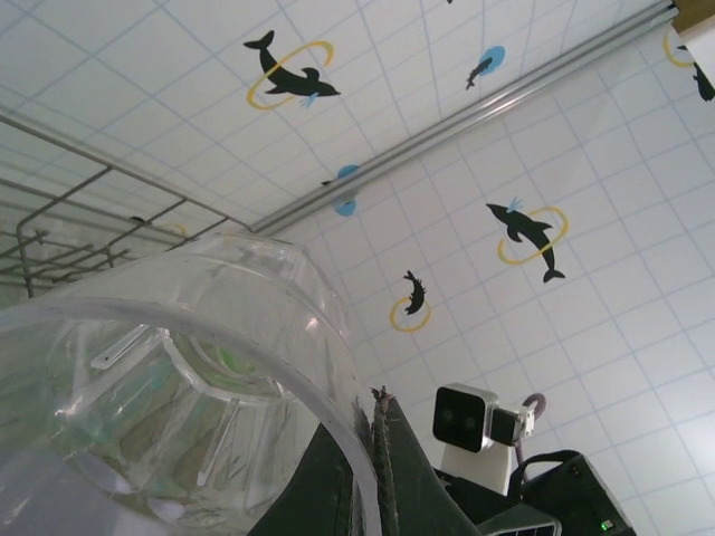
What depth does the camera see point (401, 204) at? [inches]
34.3
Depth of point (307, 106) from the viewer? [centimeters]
62.7
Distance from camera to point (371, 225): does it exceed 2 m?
Nope.
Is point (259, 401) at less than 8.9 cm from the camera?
Nope.
